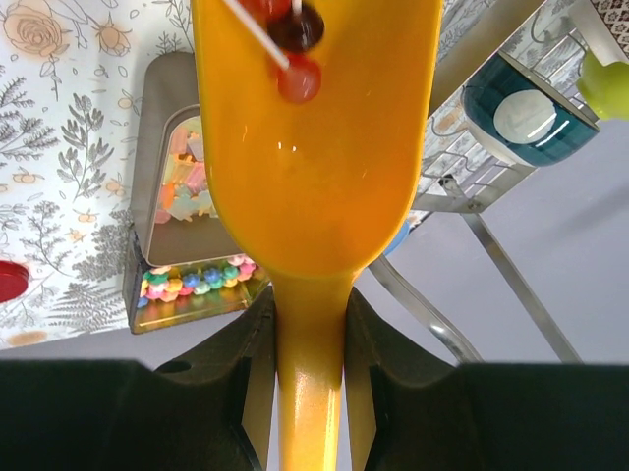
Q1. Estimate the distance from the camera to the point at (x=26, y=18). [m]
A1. Around 0.204 m.

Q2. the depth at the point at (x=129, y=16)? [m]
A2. Around 0.224 m.

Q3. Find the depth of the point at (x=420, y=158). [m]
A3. Around 0.107 m.

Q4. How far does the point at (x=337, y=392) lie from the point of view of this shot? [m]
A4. Around 0.126 m.

